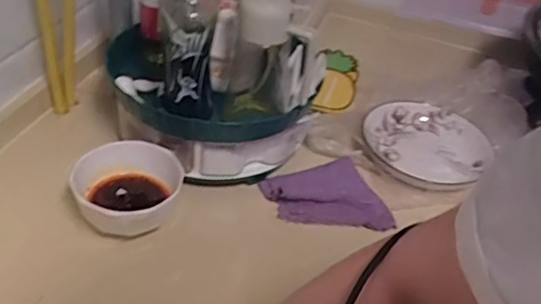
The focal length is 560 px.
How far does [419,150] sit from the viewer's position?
888 mm

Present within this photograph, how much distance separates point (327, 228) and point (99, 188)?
0.984 ft

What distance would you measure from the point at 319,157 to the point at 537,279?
616 millimetres

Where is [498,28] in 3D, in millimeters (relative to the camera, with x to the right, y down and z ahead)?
(484, -263, 1191)

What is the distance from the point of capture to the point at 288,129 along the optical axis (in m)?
0.744

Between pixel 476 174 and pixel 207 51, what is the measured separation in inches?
18.33

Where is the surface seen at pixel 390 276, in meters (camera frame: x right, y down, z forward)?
(0.077, 0.080, 0.359)

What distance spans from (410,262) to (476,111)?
656 millimetres

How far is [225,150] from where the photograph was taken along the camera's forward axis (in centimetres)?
72.0

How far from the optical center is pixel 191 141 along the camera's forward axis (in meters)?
0.707

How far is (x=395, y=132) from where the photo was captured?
2.984ft

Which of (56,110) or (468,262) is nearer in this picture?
(468,262)

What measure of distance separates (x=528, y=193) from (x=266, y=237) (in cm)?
54.0

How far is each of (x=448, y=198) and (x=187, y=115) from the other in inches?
15.22

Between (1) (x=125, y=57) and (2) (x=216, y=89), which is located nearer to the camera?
(2) (x=216, y=89)

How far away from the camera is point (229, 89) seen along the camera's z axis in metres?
0.732

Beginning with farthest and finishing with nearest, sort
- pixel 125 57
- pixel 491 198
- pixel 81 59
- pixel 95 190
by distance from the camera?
pixel 81 59, pixel 125 57, pixel 95 190, pixel 491 198

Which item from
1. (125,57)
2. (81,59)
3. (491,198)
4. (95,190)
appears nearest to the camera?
(491,198)

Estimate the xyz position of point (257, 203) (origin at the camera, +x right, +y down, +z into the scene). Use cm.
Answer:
(-1.7, 6.9, 75.2)

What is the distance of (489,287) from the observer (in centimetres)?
27.6

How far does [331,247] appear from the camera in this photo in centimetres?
76.2

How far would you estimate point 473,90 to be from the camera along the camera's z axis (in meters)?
0.963
